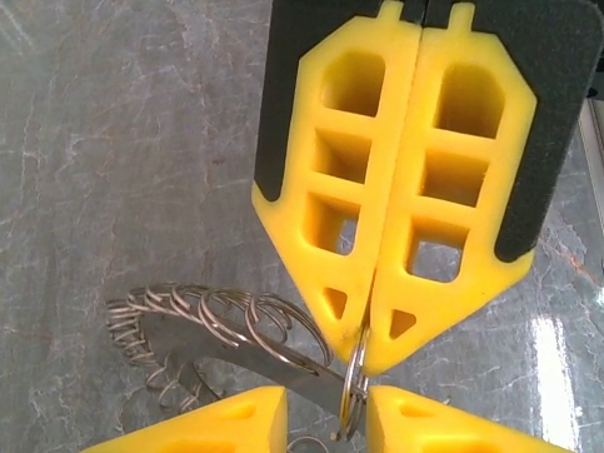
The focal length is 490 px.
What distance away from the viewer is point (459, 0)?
7.3 cm

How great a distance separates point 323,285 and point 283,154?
25 millimetres

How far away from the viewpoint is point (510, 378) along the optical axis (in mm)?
232

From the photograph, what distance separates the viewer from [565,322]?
0.804 feet

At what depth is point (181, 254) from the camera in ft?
0.929

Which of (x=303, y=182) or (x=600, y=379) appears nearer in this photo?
(x=303, y=182)

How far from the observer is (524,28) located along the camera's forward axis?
7.0 cm

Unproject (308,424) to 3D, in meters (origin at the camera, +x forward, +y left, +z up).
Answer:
(0.229, -0.003, -0.092)

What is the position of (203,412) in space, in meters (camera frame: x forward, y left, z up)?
(0.079, 0.016, -0.030)

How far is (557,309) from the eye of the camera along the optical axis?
249mm

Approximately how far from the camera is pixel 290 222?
0.090 meters

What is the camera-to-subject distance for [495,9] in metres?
0.071

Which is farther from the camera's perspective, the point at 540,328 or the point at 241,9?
the point at 241,9

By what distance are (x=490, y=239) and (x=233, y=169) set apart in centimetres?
25.0

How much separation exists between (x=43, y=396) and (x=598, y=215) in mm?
314

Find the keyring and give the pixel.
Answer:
(194, 310)

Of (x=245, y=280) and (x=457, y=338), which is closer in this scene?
(x=457, y=338)

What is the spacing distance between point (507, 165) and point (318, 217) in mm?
35
